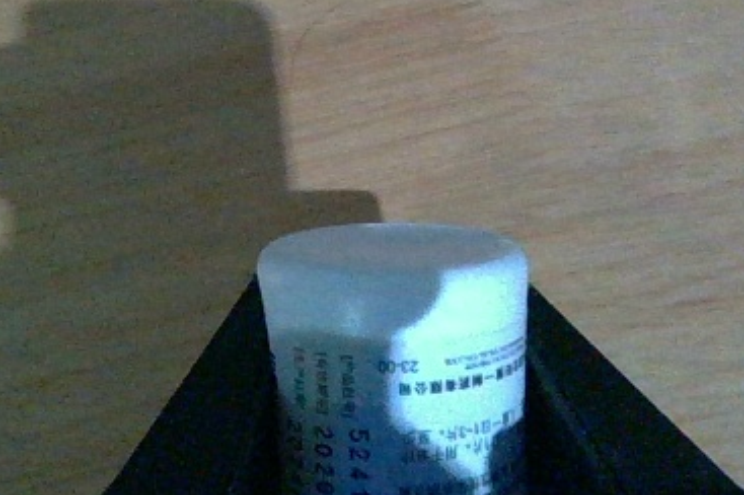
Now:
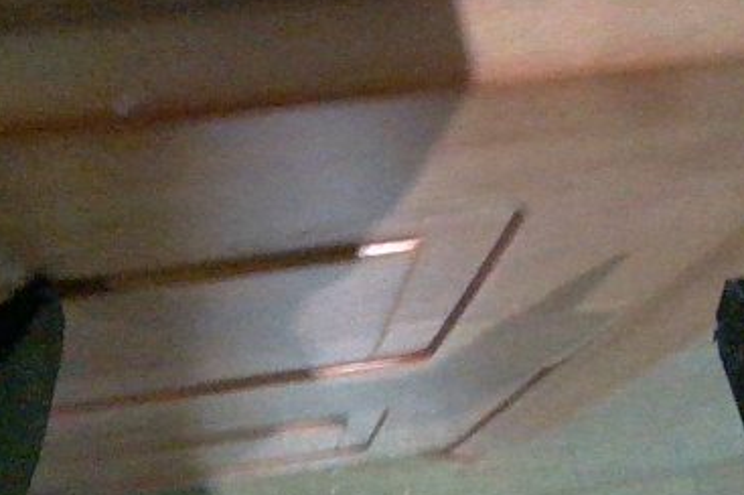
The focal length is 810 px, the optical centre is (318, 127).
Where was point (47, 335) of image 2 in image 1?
on the gripper
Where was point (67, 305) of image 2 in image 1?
on the gripper
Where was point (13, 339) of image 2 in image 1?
on the gripper
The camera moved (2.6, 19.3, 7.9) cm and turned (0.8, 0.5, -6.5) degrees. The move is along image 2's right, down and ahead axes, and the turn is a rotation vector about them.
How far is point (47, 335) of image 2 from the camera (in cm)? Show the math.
In image 1: it moves with the camera, so can't triangulate
Estimated depth ≈ 9.5 cm
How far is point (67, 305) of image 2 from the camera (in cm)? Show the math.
In image 1: it moves with the camera, so can't triangulate
Estimated depth ≈ 10.4 cm
